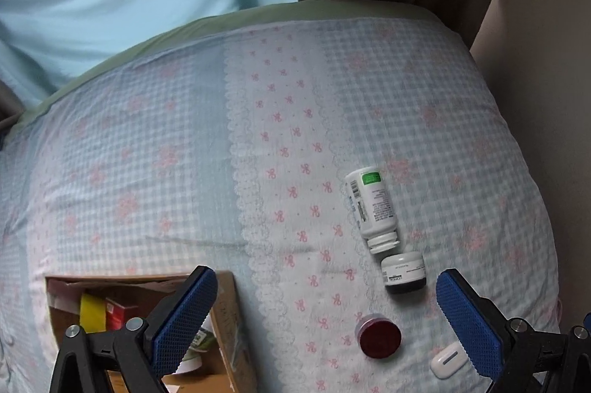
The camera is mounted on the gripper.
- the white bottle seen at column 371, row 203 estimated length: 104 mm
